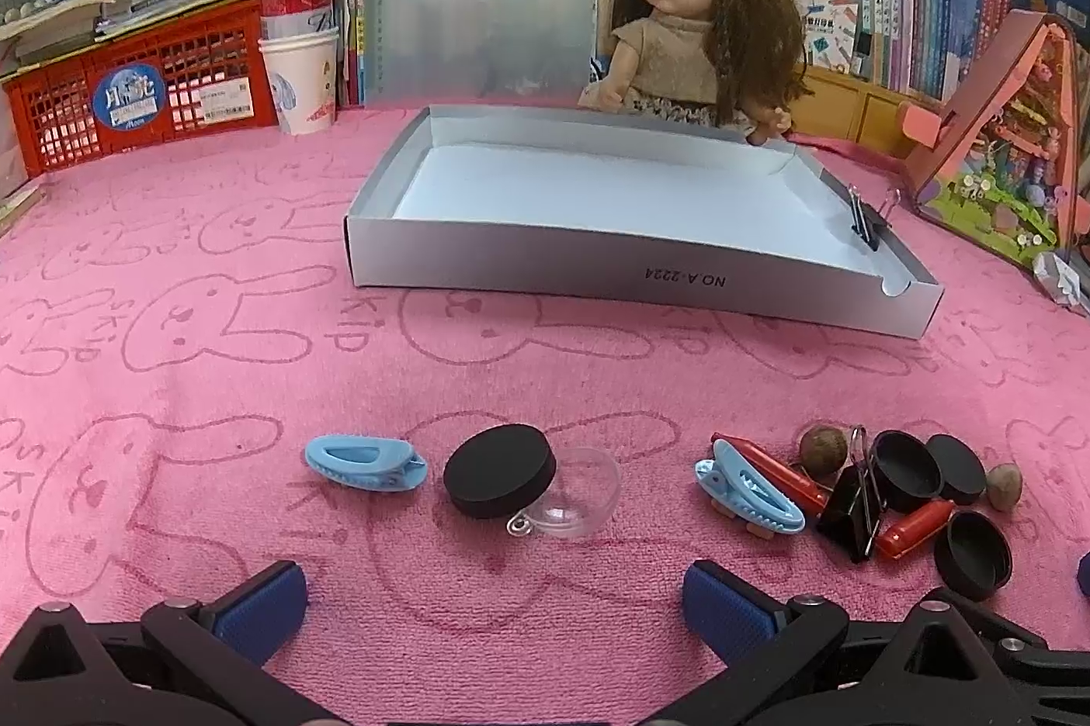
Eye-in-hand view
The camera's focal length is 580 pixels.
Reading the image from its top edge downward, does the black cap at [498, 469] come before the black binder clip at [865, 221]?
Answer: No.
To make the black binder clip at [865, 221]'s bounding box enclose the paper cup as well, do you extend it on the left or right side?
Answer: Left.
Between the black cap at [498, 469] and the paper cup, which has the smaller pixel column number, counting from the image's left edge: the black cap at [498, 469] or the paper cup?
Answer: The paper cup.
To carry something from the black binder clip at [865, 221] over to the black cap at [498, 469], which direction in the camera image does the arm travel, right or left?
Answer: Left.
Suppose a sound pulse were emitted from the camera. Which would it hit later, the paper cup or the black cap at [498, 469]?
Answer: The paper cup.
